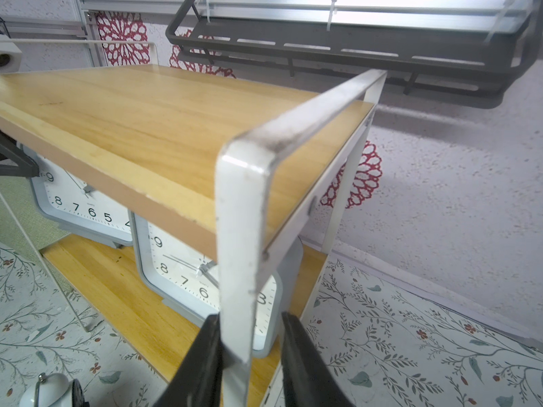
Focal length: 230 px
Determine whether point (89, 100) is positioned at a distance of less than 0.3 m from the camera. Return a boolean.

True

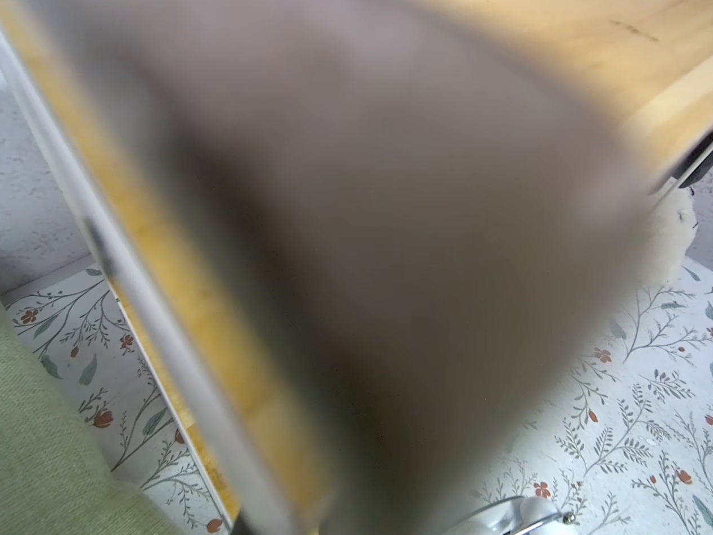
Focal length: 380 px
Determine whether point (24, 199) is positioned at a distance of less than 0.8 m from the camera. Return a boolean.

True

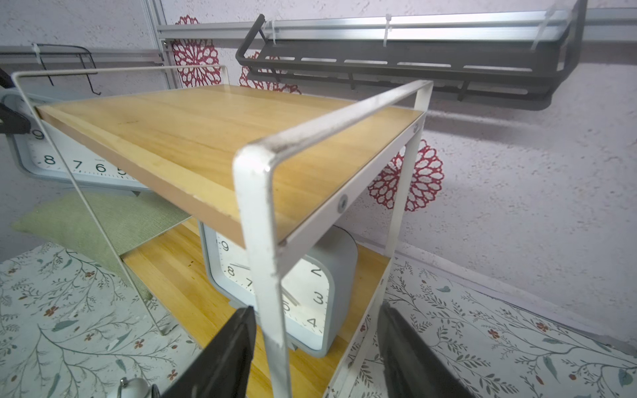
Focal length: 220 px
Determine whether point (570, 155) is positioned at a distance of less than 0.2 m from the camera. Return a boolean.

False

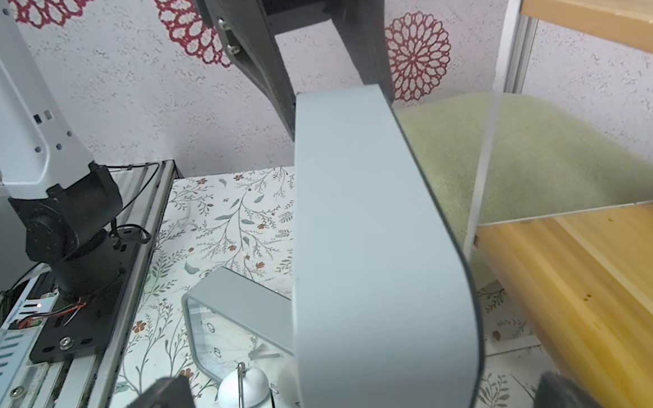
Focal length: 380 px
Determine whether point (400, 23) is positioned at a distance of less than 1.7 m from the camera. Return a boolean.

True

